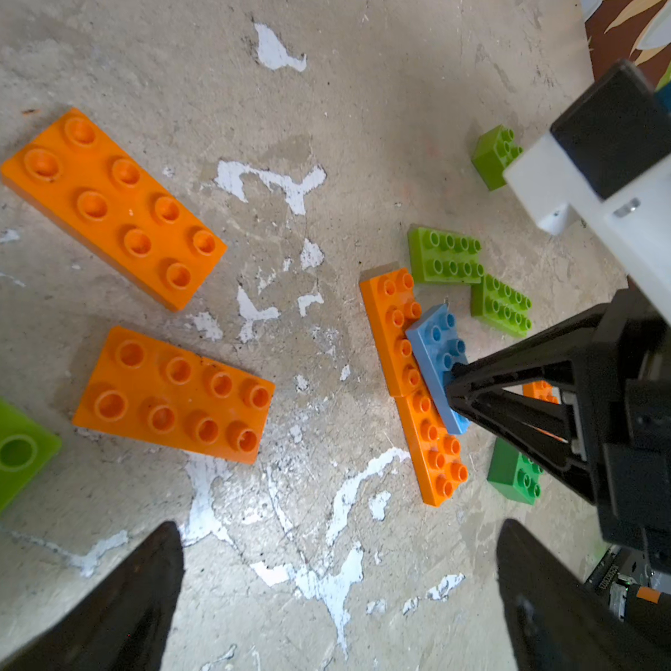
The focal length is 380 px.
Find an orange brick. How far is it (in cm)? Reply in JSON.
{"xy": [70, 173], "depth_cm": 12.0}
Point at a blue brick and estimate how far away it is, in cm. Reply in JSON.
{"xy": [435, 341], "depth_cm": 20.8}
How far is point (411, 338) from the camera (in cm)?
20.6
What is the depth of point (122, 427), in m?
0.12
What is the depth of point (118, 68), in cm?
14.2
